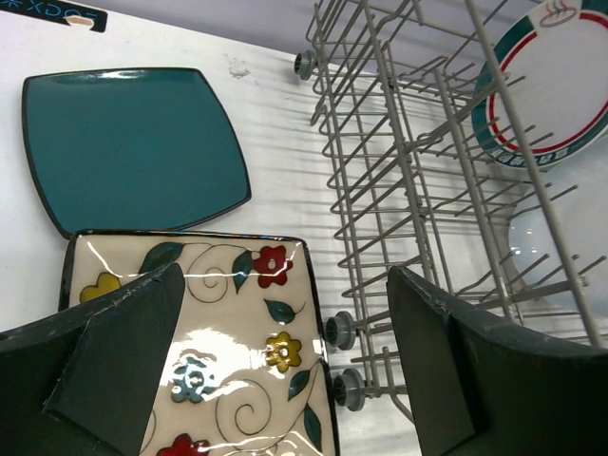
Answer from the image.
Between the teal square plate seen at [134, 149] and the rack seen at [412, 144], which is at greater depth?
The teal square plate.
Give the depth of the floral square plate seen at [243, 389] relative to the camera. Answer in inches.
12.1 in.
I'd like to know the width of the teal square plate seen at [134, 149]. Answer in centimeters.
18.7 cm.
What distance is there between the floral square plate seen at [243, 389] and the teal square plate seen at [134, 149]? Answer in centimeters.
24.1 cm.
